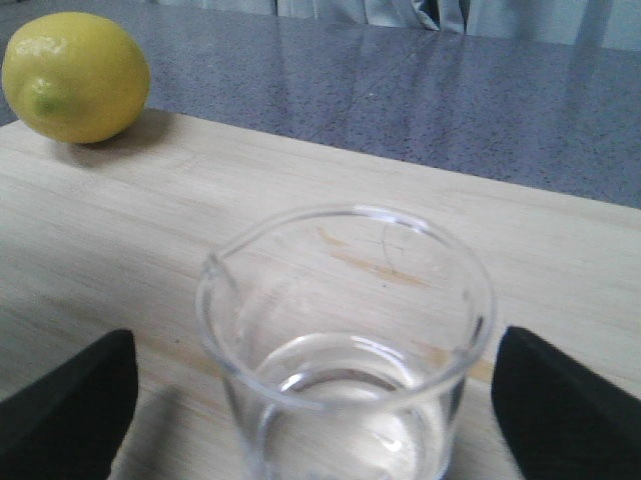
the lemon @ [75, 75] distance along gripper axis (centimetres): 15
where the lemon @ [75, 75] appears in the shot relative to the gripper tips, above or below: above
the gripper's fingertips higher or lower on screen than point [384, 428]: higher
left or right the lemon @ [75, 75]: left
